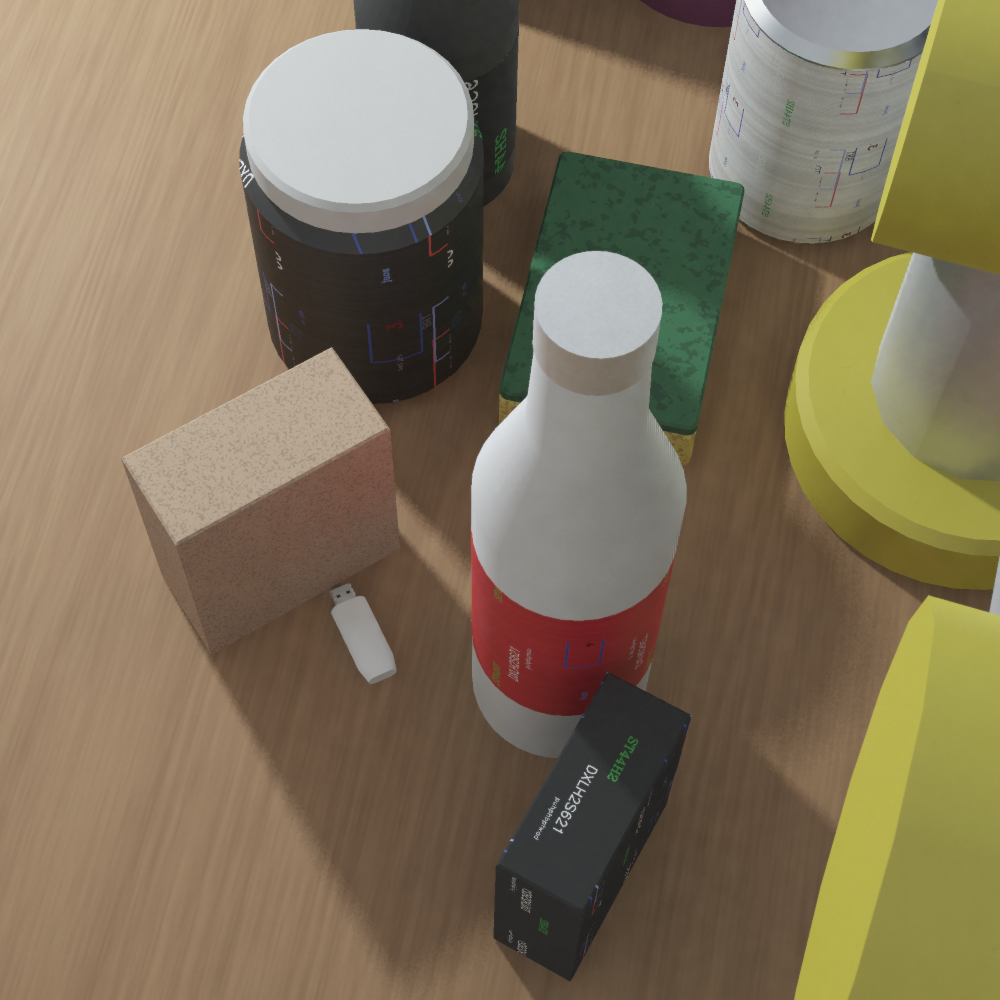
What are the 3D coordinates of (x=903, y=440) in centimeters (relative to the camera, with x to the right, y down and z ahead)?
(13.9, -2.0, 64.6)

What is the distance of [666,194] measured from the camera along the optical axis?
0.704m

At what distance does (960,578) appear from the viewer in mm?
651

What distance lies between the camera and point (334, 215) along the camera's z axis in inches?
23.25

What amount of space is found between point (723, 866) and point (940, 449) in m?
0.158

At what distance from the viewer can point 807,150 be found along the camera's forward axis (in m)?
0.675

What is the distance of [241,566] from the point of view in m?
0.607

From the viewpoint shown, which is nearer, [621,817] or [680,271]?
[621,817]

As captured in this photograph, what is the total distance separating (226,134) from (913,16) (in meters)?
0.274

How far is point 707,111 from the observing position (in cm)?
75.9

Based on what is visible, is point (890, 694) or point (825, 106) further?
point (825, 106)

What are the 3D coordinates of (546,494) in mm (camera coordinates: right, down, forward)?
(12, -1, 490)

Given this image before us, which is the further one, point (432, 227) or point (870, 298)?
point (870, 298)

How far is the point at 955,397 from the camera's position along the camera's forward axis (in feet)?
1.988

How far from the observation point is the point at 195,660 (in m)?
0.647

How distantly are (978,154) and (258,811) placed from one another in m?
0.310
